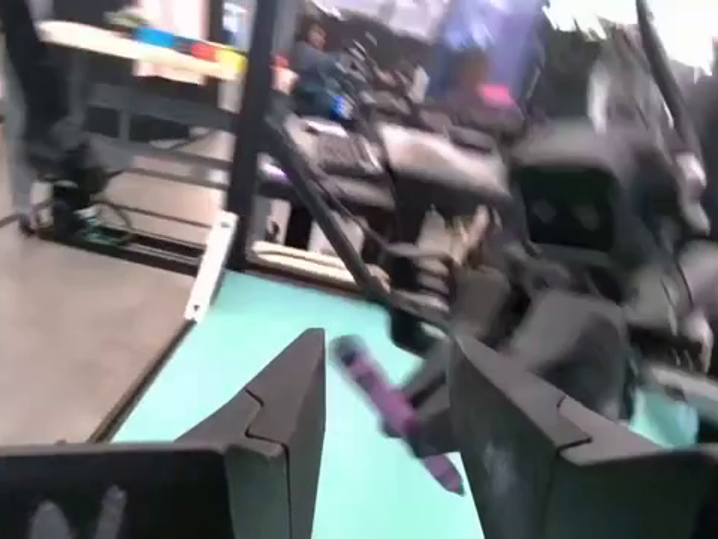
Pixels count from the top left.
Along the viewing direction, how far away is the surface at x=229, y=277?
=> 27.0 inches
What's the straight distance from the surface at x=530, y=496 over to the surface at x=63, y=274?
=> 96.6 inches
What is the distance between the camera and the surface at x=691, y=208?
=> 7.8 inches
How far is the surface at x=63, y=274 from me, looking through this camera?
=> 83.6 inches
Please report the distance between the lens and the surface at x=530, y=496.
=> 2.8 inches
